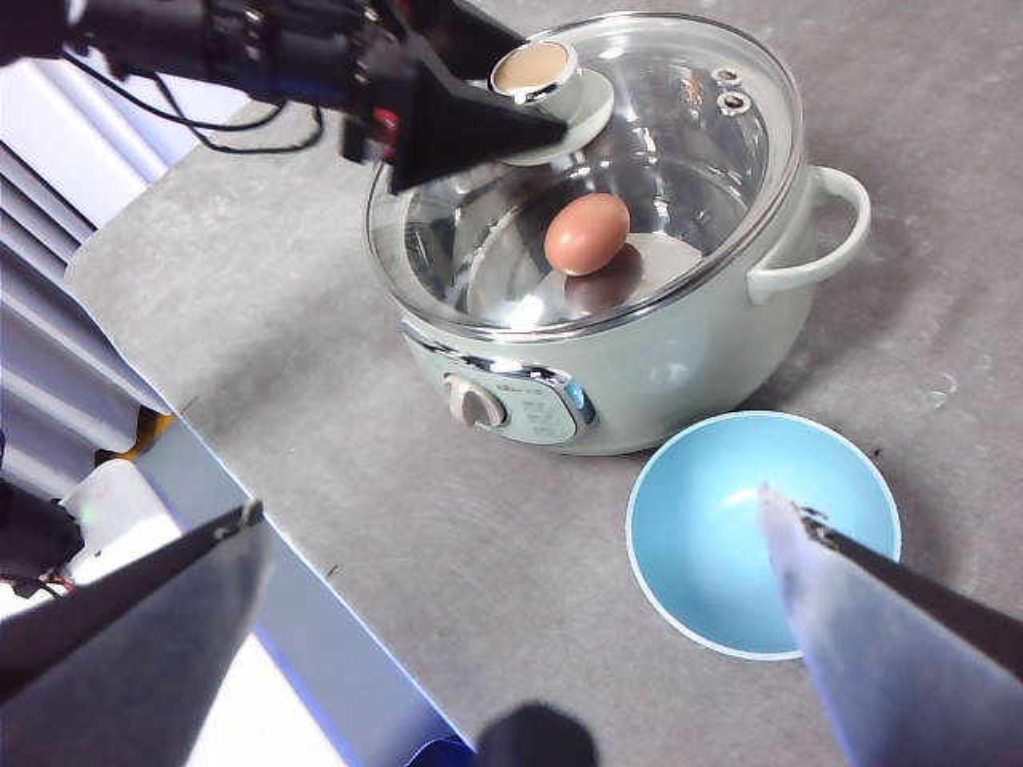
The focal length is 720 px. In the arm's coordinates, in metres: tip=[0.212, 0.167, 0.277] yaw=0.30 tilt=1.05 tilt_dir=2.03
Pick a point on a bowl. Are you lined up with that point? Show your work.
Bowl: pixel (697, 547)
Where the gripper would land, going straight down: below the picture
Gap right in the picture ≈ 0.027 m
Gap up in the picture ≈ 0.101 m
Picture right, in the arm's axes = (cos(yaw), sin(yaw)) = (cos(0.30), sin(0.30)) = (0.955, 0.296)
Picture up, in the arm's axes = (-sin(yaw), cos(yaw)) = (-0.296, 0.955)
Move = gap right · picture right + gap up · picture up = 0.027 · (0.955, 0.296) + 0.101 · (-0.296, 0.955) = (-0.004, 0.104) m
Target = tip + move = (0.212, 0.167) + (-0.004, 0.104) = (0.208, 0.271) m
Length of the move = √((-0.004)² + 0.104²) = 0.104 m
Lined up (within 0.02 m)? 0.104 ≥ 0.02, so no
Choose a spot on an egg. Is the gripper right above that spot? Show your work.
Egg: pixel (587, 232)
Where the gripper would land, going straight down: below the picture
Gap right in the picture ≈ -0.008 m
Gap up in the picture ≈ 0.272 m
Picture right, in the arm's axes = (cos(yaw), sin(yaw)) = (cos(0.30), sin(0.30)) = (0.955, 0.296)
Picture up, in the arm's axes = (-sin(yaw), cos(yaw)) = (-0.296, 0.955)
Move = gap right · picture right + gap up · picture up = -0.008 · (0.955, 0.296) + 0.272 · (-0.296, 0.955) = (-0.088, 0.257) m
Target = tip + move = (0.212, 0.167) + (-0.088, 0.257) = (0.124, 0.424) m
Length of the move = √((-0.088)² + 0.257²) = 0.272 m
Lined up (within 0.02 m)? 0.272 ≥ 0.02, so no
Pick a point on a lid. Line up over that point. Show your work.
Lid: pixel (697, 144)
Where the gripper would land, going straight down: below the picture
Gap right in the picture ≈ 0.063 m
Gap up in the picture ≈ 0.315 m
Picture right, in the arm's axes = (cos(yaw), sin(yaw)) = (cos(0.30), sin(0.30)) = (0.955, 0.296)
Picture up, in the arm's axes = (-sin(yaw), cos(yaw)) = (-0.296, 0.955)
Move = gap right · picture right + gap up · picture up = 0.063 · (0.955, 0.296) + 0.315 · (-0.296, 0.955) = (-0.033, 0.319) m
Target = tip + move = (0.212, 0.167) + (-0.033, 0.319) = (0.179, 0.486) m
Length of the move = √((-0.033)² + 0.319²) = 0.321 m
Lined up before moving (within 0.02 m)? 0.321 ≥ 0.02, so no
